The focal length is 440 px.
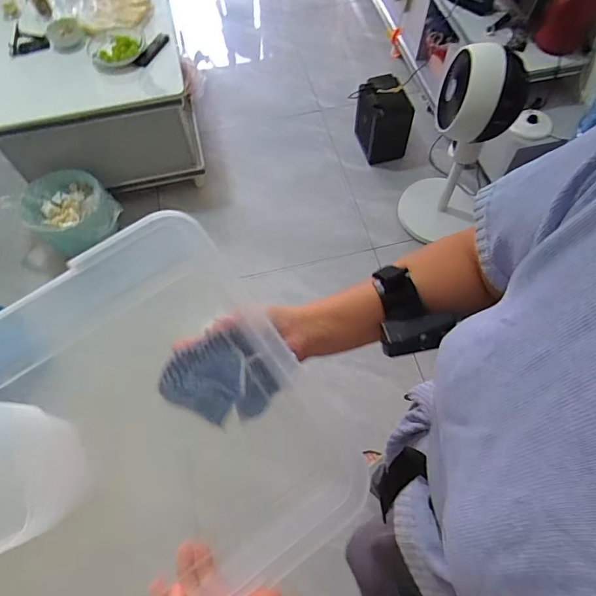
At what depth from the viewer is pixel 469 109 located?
117.3cm

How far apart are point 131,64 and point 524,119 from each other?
55.42 inches

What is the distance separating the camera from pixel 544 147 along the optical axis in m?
1.401

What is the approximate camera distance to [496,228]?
36.5 cm

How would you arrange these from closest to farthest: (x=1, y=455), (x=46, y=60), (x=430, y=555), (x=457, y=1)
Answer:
(x=1, y=455), (x=430, y=555), (x=457, y=1), (x=46, y=60)

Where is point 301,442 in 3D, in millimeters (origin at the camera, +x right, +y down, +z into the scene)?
(11, 450, 1366)

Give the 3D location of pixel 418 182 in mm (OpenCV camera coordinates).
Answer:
(488, -467, 1769)

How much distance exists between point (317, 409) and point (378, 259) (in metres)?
0.642

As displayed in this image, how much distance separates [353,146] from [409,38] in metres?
0.492

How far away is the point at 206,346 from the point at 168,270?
0.088 metres

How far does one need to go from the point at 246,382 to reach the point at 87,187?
1.606m

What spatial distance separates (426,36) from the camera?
1.717m

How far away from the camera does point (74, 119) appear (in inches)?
62.16

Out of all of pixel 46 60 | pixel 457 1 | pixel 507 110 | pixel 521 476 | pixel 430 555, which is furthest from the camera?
pixel 46 60

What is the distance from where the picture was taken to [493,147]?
1.433m

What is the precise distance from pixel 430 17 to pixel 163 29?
40.53 inches

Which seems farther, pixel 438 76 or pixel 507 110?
pixel 438 76

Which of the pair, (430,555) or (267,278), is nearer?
(430,555)

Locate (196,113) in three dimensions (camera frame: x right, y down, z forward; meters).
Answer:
(-0.474, -0.862, 2.041)

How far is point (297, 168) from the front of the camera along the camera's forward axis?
1983 millimetres

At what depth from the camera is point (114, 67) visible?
163.9 centimetres

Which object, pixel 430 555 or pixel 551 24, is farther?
pixel 551 24

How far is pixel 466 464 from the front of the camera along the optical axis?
30.6 centimetres
